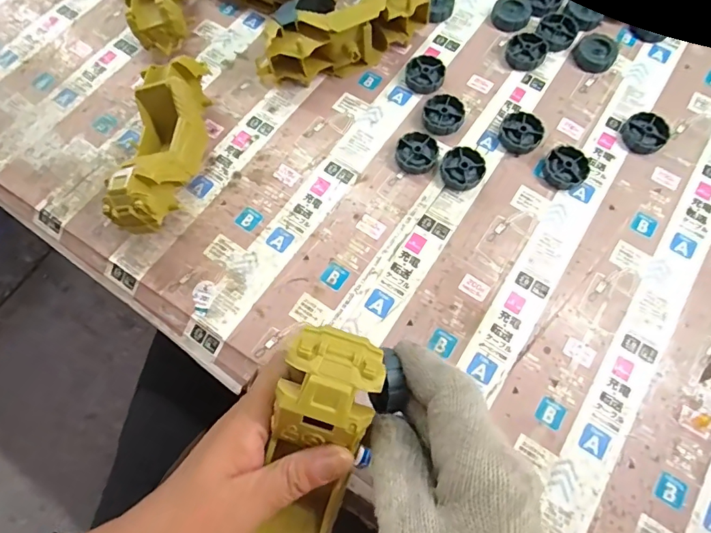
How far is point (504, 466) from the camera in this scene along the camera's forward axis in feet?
0.691

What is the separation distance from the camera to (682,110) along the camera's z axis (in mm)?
446

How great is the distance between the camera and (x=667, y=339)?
37.1 cm

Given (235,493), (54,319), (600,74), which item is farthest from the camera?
(54,319)

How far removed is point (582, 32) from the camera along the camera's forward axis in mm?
464

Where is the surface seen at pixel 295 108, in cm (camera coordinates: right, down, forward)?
(-6.0, -15.8, 45.9)

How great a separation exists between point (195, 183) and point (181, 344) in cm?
15.1

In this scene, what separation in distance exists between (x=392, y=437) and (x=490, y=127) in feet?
1.031

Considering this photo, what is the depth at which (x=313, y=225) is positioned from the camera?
40.8cm

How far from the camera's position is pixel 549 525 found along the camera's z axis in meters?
0.326

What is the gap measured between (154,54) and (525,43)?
380mm

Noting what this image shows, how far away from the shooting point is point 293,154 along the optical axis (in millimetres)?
436

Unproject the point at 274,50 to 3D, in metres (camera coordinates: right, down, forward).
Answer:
(-0.074, -0.198, 0.421)

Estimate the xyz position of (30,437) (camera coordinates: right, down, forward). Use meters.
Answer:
(-0.763, 0.401, 1.080)

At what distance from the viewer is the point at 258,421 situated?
0.853 ft

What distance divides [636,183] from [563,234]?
0.091 metres

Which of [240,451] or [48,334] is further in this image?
[48,334]

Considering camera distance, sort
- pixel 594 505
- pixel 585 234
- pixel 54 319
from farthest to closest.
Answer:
1. pixel 54 319
2. pixel 585 234
3. pixel 594 505

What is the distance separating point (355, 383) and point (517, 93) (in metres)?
0.350

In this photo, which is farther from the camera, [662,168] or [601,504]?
[662,168]

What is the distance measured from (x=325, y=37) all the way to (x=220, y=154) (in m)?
0.147

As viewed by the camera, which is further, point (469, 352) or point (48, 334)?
point (48, 334)

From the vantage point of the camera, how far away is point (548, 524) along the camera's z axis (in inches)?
12.86
